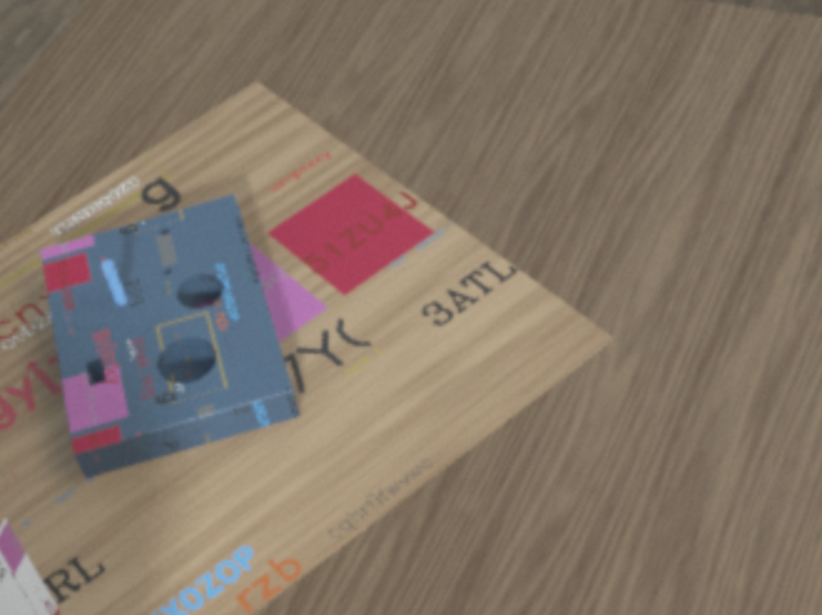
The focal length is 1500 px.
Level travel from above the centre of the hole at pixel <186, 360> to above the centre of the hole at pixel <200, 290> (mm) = 40mm
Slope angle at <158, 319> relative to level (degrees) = 0°
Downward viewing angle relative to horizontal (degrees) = 47°
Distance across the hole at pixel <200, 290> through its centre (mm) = 21mm
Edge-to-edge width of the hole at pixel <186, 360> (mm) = 26mm
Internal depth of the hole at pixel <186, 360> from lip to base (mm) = 15mm
